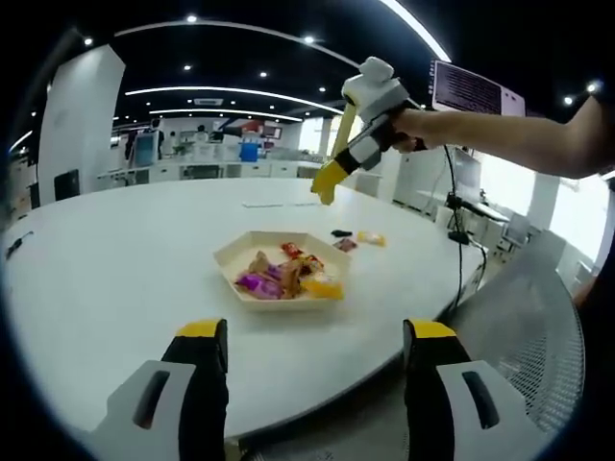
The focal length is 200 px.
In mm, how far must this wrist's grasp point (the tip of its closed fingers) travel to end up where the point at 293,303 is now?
109

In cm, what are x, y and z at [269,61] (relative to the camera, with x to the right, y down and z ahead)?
(-87.9, -329.6, 278.5)

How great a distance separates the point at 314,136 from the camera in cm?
515.0

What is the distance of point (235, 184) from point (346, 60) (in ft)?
9.887

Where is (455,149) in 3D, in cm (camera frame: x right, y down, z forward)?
(68.4, -41.3, 75.9)

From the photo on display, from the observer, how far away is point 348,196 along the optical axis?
1010mm

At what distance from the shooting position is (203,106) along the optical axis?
4.620 metres

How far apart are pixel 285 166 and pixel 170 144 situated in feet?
13.926

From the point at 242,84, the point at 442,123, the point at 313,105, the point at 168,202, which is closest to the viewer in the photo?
the point at 442,123

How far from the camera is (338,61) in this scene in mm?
2680

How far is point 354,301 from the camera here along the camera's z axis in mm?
281

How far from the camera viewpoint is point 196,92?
3871 mm

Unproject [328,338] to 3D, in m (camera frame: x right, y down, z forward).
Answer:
(0.015, 0.120, 0.211)

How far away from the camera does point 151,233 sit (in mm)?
355

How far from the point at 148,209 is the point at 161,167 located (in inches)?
72.35

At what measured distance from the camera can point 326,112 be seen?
5033 mm

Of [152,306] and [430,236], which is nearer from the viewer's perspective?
[152,306]

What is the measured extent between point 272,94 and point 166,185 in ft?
15.863

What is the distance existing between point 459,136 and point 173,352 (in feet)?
1.196

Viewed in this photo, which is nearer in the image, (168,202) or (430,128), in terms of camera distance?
(430,128)

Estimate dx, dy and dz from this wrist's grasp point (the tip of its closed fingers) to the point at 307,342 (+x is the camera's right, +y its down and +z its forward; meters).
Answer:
(-0.006, 0.070, 0.079)

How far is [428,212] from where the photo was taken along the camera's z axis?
4131 mm

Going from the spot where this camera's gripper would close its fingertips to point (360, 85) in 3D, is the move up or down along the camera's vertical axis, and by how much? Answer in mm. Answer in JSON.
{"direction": "up", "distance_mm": 240}

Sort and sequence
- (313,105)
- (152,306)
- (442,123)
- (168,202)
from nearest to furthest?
(152,306)
(442,123)
(168,202)
(313,105)

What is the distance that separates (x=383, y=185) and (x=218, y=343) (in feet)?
14.943

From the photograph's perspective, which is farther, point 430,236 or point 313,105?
point 313,105

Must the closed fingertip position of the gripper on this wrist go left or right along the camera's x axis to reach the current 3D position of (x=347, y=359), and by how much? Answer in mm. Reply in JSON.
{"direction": "right", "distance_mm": 37}
